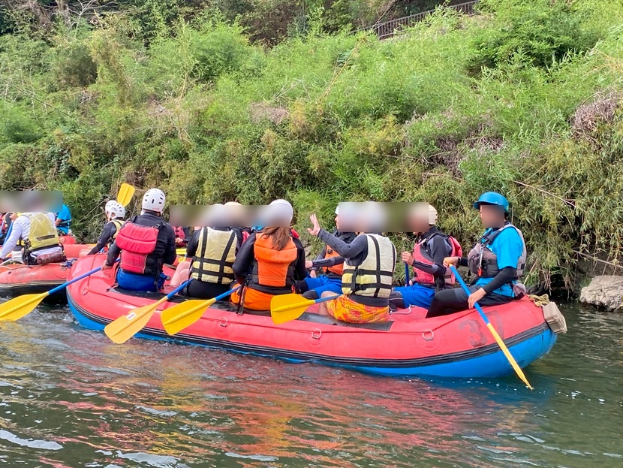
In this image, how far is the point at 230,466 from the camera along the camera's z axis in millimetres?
3645

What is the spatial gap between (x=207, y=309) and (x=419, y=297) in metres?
2.09

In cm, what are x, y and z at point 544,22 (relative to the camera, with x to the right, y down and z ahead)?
(396, -359, 1114)

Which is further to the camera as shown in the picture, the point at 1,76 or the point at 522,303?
the point at 1,76

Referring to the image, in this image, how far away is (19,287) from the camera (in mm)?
8386

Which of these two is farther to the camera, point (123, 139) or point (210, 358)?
point (123, 139)

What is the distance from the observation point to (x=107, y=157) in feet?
45.9

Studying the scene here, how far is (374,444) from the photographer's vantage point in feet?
13.2

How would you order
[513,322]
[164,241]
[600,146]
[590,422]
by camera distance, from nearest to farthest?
[590,422] → [513,322] → [164,241] → [600,146]

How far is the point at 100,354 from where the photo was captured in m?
5.94

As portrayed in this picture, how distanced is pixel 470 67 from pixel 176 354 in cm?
787

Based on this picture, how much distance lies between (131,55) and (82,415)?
45.3 ft

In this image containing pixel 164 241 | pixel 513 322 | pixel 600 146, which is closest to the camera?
pixel 513 322

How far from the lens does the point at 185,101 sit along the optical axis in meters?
12.7

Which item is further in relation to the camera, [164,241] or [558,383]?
[164,241]

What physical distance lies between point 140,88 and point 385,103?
6324 mm

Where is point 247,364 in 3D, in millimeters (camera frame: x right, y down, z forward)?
(-570, 1158, 5734)

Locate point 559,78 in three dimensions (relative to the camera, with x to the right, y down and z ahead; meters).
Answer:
(3.66, -2.29, 9.68)

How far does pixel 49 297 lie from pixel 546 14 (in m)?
9.14

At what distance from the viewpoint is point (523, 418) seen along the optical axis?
15.0 feet

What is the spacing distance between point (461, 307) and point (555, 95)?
4.69m

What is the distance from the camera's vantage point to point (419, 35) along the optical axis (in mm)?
13291

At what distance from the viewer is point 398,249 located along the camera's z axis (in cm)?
919
